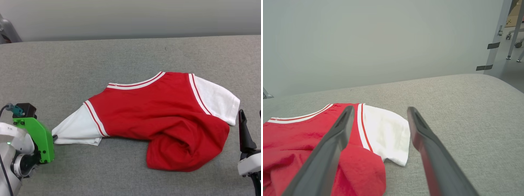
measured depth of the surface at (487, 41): 55.7cm
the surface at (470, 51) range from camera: 57.9cm
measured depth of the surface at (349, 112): 9.4cm
